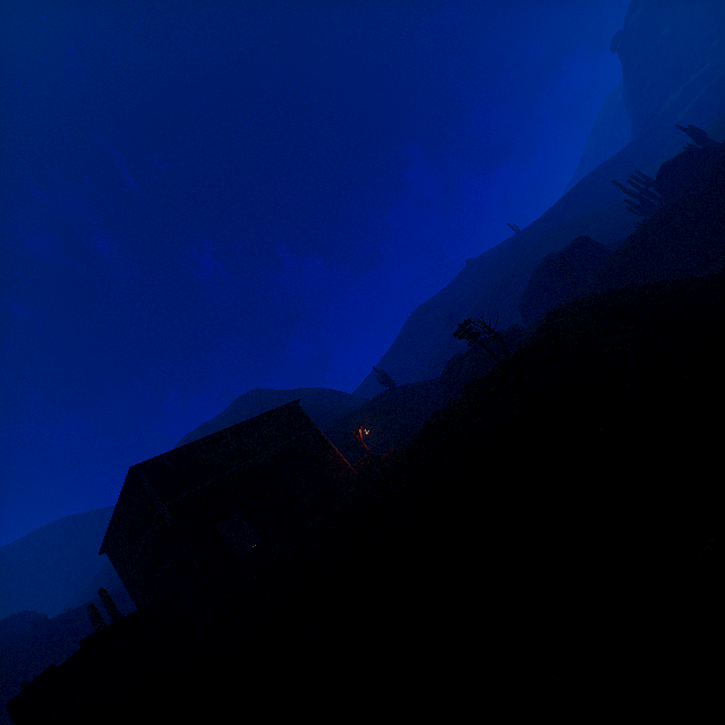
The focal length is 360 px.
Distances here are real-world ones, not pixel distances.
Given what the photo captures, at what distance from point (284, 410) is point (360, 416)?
19054 millimetres

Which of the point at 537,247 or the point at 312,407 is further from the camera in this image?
the point at 537,247

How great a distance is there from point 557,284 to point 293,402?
35.6 metres

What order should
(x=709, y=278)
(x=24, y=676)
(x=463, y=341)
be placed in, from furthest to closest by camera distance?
(x=463, y=341)
(x=24, y=676)
(x=709, y=278)

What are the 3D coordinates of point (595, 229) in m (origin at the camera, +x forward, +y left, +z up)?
(59.72, -38.35, 21.93)

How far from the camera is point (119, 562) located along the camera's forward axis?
18.8m

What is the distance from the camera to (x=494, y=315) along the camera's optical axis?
65688mm

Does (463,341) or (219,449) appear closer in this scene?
(219,449)

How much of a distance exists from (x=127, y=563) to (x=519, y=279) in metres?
65.5

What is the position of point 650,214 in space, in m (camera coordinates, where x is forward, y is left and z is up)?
(44.66, -35.52, 18.21)

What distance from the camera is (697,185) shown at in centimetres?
3083

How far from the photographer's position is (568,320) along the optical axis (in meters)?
17.1

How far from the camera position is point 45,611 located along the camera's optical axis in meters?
65.4

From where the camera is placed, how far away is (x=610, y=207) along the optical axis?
6216cm

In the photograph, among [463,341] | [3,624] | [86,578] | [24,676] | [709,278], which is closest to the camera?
[709,278]

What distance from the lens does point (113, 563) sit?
19219 mm

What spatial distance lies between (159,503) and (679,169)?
5166 centimetres

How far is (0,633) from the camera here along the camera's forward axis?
40938 mm

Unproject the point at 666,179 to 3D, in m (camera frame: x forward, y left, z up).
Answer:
(37.00, -31.05, 18.67)

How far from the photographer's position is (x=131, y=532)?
1708 cm

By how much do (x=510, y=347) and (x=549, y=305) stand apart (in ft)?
49.7

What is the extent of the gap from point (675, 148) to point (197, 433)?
377 feet

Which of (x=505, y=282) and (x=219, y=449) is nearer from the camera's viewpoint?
(x=219, y=449)
